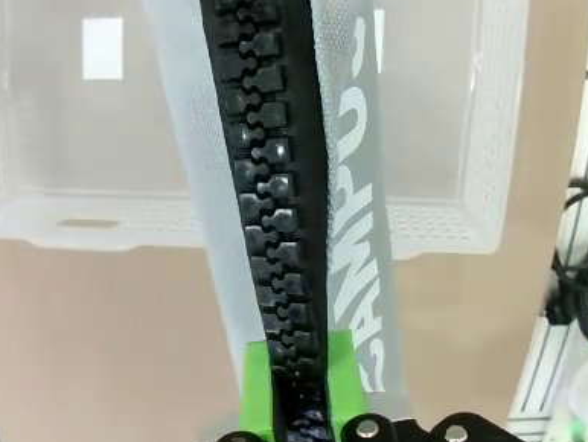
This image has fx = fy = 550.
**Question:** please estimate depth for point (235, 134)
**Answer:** 11.8 cm.

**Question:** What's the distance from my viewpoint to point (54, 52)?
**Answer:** 42.2 cm.

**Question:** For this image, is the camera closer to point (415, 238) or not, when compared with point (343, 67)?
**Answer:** Nope.

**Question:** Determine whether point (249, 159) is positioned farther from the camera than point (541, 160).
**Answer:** Nope.

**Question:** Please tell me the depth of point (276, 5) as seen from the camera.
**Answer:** 11.2 cm.

